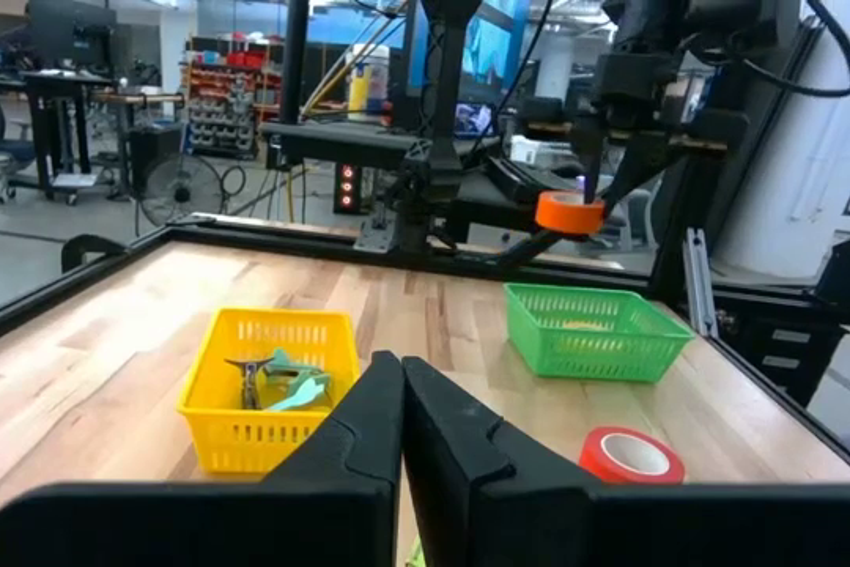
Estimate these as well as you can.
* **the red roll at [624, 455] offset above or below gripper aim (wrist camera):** 0.19 m down
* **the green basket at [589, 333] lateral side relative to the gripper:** Right
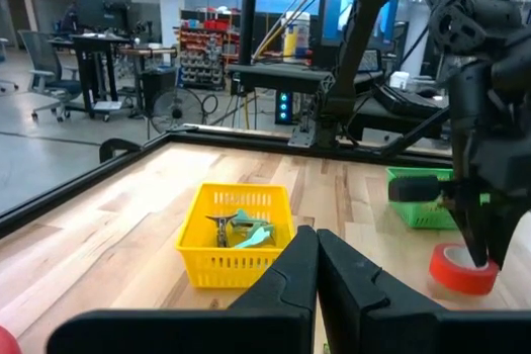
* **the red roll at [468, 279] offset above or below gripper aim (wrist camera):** 0.16 m down
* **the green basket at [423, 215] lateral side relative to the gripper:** Right
